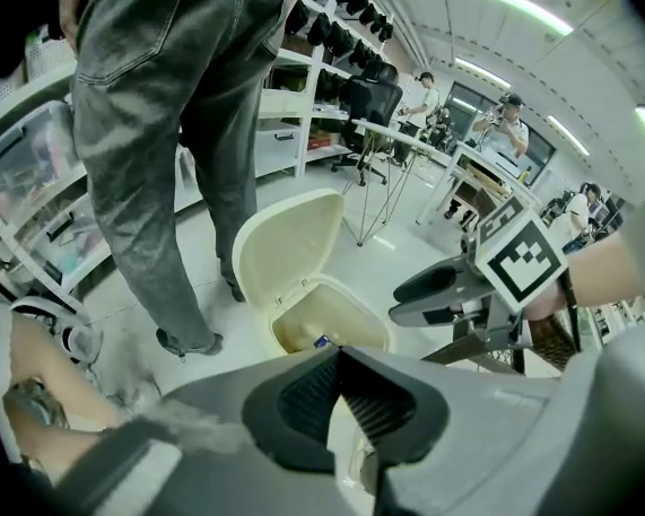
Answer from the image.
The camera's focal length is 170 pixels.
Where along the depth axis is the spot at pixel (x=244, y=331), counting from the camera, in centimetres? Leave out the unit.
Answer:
66.1
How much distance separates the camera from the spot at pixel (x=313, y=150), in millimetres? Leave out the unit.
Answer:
1672
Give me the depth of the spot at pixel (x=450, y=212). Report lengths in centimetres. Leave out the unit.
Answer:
166.9
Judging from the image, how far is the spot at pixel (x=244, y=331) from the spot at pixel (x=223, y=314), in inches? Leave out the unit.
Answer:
5.1
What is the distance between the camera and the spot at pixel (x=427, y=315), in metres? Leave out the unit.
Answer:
0.164
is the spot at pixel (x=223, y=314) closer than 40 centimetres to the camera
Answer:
no
